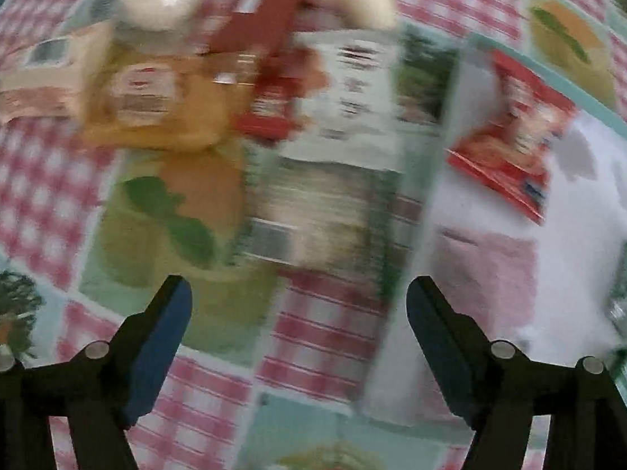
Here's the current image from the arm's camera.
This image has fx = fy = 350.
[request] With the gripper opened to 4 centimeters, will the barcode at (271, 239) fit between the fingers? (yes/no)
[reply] yes
